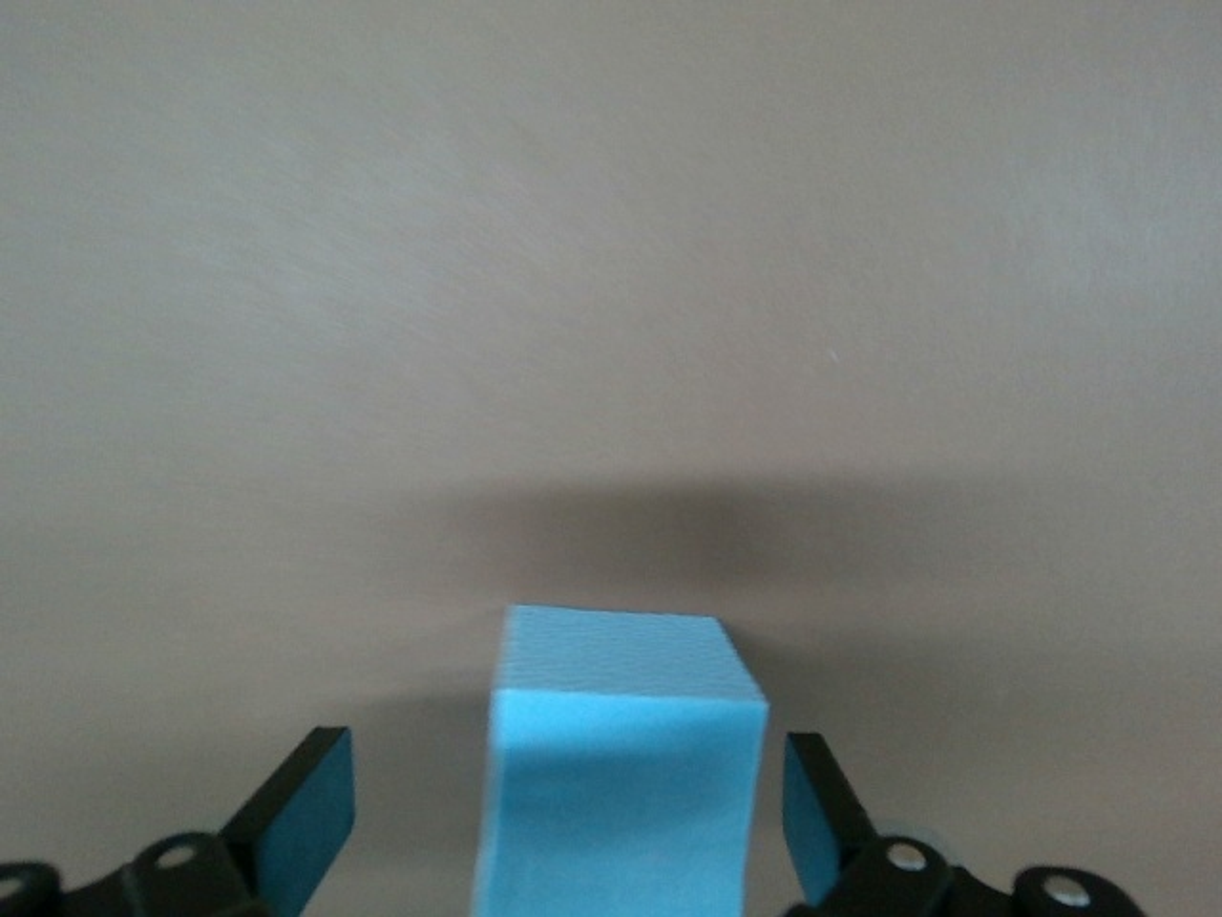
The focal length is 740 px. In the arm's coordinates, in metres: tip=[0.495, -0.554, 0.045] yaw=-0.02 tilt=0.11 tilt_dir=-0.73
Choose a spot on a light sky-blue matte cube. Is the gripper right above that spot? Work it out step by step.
Light sky-blue matte cube: pixel (615, 767)
Spot straight below the gripper: (570, 746)
Gap right in the picture ≈ 0.009 m
Gap up in the picture ≈ 0.002 m
Picture right, in the arm's axes = (cos(yaw), sin(yaw)) = (cos(-0.02), sin(-0.02)) = (1.000, -0.020)
Picture up, in the arm's axes = (-sin(yaw), cos(yaw)) = (0.020, 1.000)
Move = gap right · picture right + gap up · picture up = 0.009 · (1.000, -0.020) + 0.002 · (0.020, 1.000) = (0.009, 0.002) m
Target = tip + move = (0.495, -0.554) + (0.009, 0.002) = (0.504, -0.552) m
Length of the move = √(0.009² + 0.002²) = 0.009 m
Lined up (within 0.02 m)? 0.009 < 0.02, so yes
